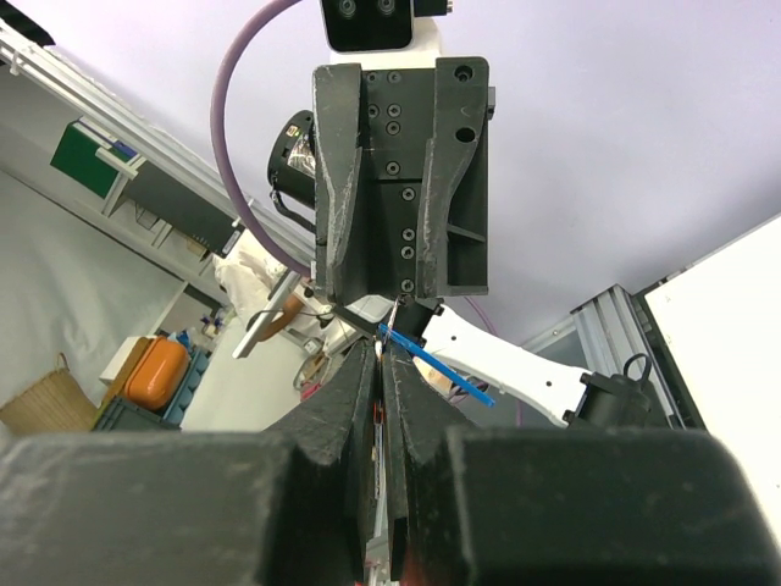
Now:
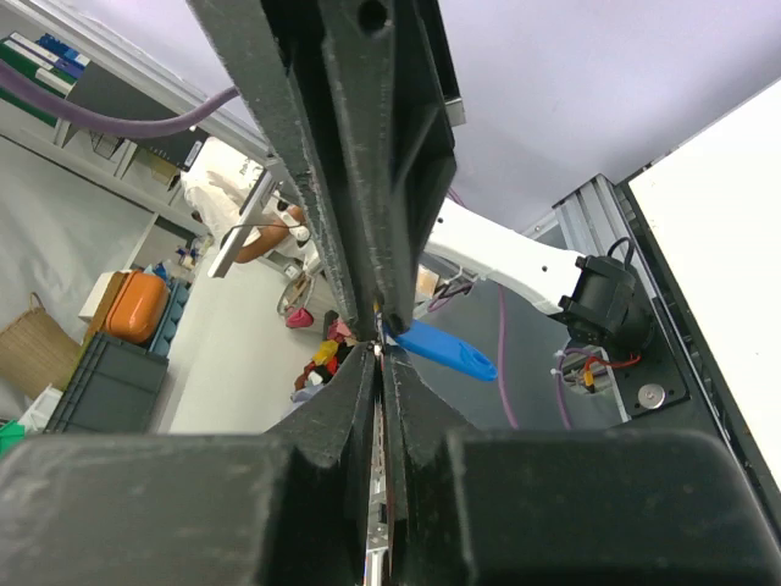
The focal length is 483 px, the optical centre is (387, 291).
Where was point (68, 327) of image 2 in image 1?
[88, 389]
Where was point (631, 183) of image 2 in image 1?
[647, 297]
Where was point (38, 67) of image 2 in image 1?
[98, 146]
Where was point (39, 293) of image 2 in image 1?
[66, 353]
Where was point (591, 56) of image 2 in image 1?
[606, 180]
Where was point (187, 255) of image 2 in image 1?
[211, 324]
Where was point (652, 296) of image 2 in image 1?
[668, 413]
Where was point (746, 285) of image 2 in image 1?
[764, 412]
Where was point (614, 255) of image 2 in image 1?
[630, 370]
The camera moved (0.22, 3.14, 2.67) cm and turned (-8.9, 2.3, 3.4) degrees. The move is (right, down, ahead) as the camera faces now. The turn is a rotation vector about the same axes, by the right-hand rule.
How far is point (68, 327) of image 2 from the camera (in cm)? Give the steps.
Same point in image 1: (88, 389)
Lens distortion: small
With the camera's turn undone = (88, 389) rotated by (8.9, -2.3, -3.4) degrees = (72, 332)
Disparity in y = 332 − 327 = 5 px, too small to triangulate
Depth ≈ 233.9 cm
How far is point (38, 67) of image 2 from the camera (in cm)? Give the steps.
Same point in image 1: (98, 146)
Lens distortion: small
With the camera's turn undone = (98, 146) rotated by (8.9, -2.3, -3.4) degrees = (41, 74)
Disparity in y = 74 − 67 = 7 px, too small to triangulate
Depth ≈ 225.0 cm
